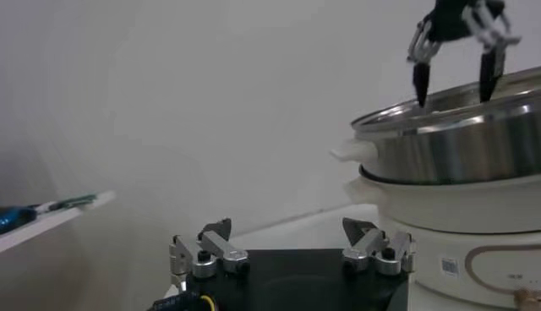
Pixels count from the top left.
Where along the depth axis is the surface at (282, 204), counting from the camera? I need it in m. Reply in plain English. Answer: From where the picture was taken, the surface at (282, 204) is about 0.718 meters away.
The surface at (264, 203) is it farther from camera than the surface at (442, 262)? Answer: Yes
From the camera's point of view, which is nearer: the surface at (399, 66) or the surface at (91, 291)? Reply in plain English. Answer: For the surface at (399, 66) versus the surface at (91, 291), closer to the camera is the surface at (399, 66).
What is the distance between the camera and the surface at (331, 218)? I need it in m. Reply in plain English. Answer: The distance between the camera and the surface at (331, 218) comes out to 0.651 meters.
How far into the scene is the surface at (244, 238), counting from the camera? I need it in m. Reply in plain English. Answer: The distance from the camera to the surface at (244, 238) is 0.677 meters.
